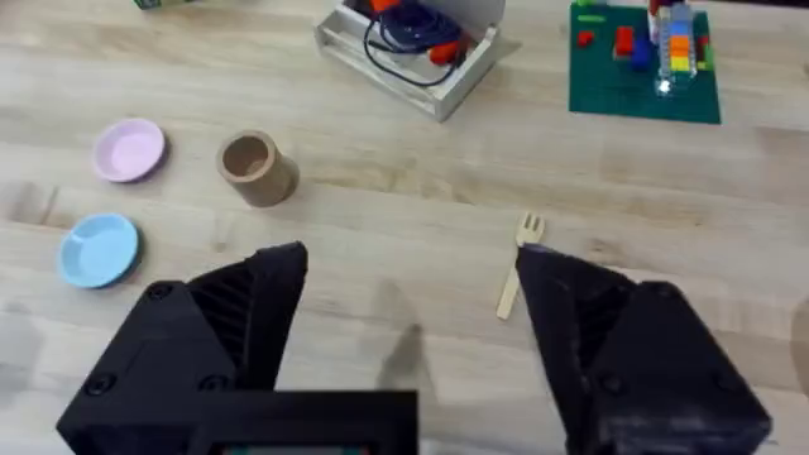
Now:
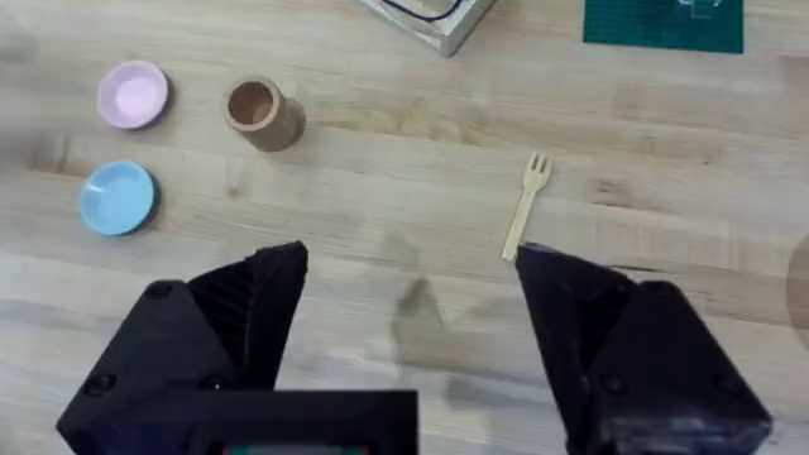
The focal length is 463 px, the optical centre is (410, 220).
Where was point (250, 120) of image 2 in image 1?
[244, 171]
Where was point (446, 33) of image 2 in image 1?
[440, 98]
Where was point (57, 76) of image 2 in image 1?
[55, 131]
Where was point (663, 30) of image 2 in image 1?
[644, 102]
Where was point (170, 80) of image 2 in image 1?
[167, 137]
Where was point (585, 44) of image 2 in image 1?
[572, 113]
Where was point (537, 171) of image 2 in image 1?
[530, 229]
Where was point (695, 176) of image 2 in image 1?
[688, 237]
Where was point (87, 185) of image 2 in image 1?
[69, 236]
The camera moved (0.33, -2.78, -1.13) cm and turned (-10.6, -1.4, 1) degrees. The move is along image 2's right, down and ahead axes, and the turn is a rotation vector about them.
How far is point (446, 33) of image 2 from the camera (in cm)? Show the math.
In image 1: (440, 98)
Lens distortion: small
Corrected for the turn = (440, 98) rotated by (10.6, 1.4, -1) degrees = (451, 0)
Shift in y = 0 - 33 = -33 px
Pixels from centre = 0 - 220 = -220 px
Depth = (focal length × move down - pixels from centre × move ahead) / shift = (463 × (-2.78) - (-220) × (-1.13)) / (-33) = (-1287.14 - 248.6) / (-33) = -1535.74 / (-33) = 46.5 cm
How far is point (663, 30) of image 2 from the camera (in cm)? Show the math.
In image 1: (644, 102)
Lens distortion: small
Corrected for the turn = (644, 102) rotated by (10.6, 1.4, -1) degrees = (672, -2)
Shift in y = -2 - 30 = -32 px
Pixels from centre = -2 - 220 = -222 px
Depth = (focal length × move down - pixels from centre × move ahead) / shift = (463 × (-2.78) - (-222) × (-1.13)) / (-32) = (-1287.14 - 250.86) / (-32) = -1538 / (-32) = 48.1 cm
